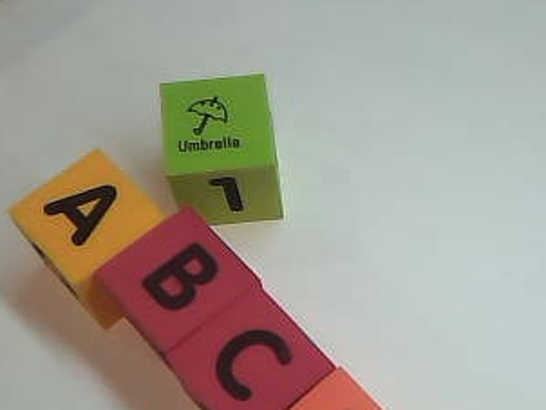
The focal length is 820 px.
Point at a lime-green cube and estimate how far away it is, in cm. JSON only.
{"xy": [221, 141], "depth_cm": 38.1}
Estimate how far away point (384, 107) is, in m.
0.450
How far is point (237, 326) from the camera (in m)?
0.345
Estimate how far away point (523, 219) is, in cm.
42.4
